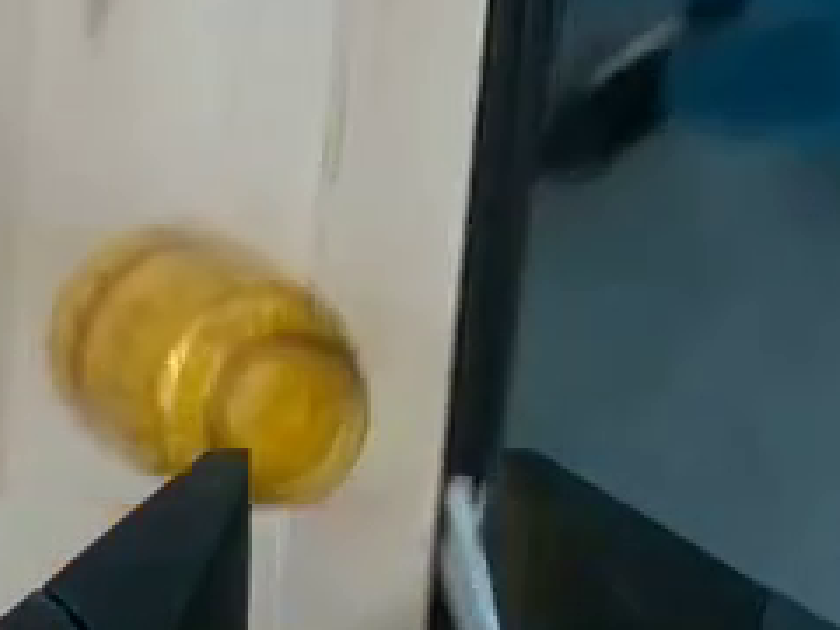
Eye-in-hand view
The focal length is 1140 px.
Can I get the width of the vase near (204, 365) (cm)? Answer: ~5.4 centimeters
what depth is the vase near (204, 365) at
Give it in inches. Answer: ~9.7 inches
